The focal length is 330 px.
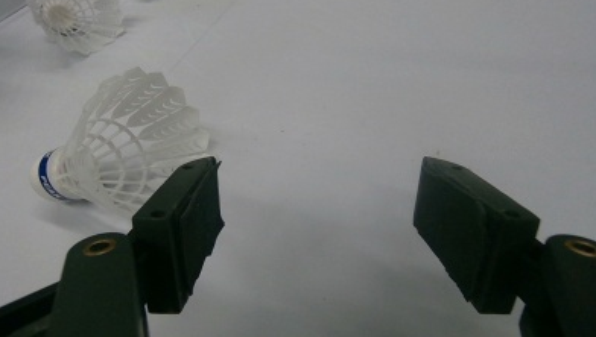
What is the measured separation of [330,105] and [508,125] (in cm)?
8.4

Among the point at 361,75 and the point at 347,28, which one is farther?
the point at 347,28

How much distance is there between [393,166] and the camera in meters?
0.15

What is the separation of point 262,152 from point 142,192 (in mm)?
60

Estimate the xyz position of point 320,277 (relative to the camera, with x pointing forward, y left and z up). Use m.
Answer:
(0.120, -0.008, -0.040)

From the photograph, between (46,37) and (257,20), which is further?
(46,37)

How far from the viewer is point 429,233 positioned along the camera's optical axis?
0.10m

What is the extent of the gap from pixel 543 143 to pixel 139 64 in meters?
0.25

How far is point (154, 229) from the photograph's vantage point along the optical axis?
0.07m

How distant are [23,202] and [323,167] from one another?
15.4 cm

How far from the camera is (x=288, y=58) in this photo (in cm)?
21.0

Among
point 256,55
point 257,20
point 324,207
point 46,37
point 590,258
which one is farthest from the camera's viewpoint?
point 46,37

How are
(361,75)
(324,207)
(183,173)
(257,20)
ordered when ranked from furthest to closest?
(257,20), (361,75), (324,207), (183,173)

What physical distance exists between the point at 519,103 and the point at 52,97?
285mm

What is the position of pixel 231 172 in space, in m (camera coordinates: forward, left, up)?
(0.157, 0.032, -0.002)

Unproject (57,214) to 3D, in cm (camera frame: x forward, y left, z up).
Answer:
(15.7, 11.8, -2.3)

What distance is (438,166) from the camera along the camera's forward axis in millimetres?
95

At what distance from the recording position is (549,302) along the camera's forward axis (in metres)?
0.06

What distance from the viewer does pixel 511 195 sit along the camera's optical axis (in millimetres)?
131

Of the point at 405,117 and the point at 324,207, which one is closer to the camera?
the point at 324,207

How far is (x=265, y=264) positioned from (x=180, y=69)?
0.514ft

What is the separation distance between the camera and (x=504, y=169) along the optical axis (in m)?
0.14

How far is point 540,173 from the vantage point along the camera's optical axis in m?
0.14
